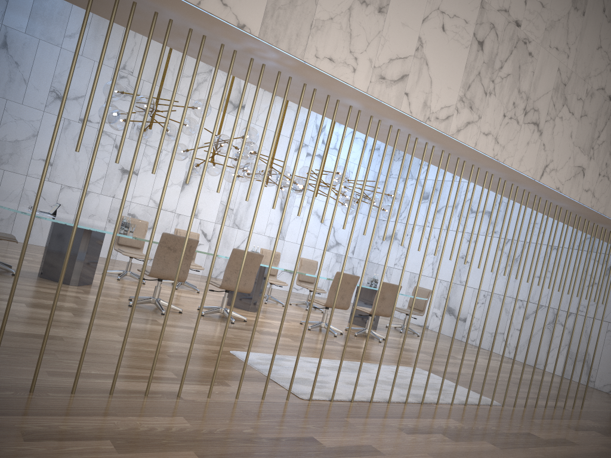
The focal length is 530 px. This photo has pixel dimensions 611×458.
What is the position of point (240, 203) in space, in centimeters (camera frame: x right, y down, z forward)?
(-154, -62, 1256)

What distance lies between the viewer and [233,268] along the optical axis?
7121 mm

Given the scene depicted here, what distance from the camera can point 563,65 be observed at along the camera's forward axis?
18.1 feet

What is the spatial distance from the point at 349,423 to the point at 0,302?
3535mm

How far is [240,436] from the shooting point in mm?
3301

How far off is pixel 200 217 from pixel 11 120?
418 cm

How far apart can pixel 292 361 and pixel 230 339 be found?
849mm

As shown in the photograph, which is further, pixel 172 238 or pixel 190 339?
pixel 172 238

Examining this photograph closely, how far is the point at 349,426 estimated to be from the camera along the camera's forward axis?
4027mm

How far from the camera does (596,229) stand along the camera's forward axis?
6901mm

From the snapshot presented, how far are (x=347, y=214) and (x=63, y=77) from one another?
799 centimetres

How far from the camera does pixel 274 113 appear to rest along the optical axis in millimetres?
12803

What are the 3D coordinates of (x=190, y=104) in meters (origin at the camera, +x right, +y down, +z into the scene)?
(-2.52, -2.73, 11.55)

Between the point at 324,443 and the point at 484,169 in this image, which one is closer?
the point at 324,443

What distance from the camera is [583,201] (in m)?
6.09

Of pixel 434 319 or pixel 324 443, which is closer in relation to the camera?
pixel 324 443

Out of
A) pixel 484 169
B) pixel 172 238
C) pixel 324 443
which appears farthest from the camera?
pixel 172 238

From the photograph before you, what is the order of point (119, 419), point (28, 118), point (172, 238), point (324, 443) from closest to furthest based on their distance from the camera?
1. point (119, 419)
2. point (324, 443)
3. point (172, 238)
4. point (28, 118)

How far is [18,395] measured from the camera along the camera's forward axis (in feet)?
10.1

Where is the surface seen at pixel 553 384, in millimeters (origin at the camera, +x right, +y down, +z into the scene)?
(4170, 2624, 8899)

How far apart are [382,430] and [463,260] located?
9.12 m

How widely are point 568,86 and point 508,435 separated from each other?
362cm

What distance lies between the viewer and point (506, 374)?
871cm
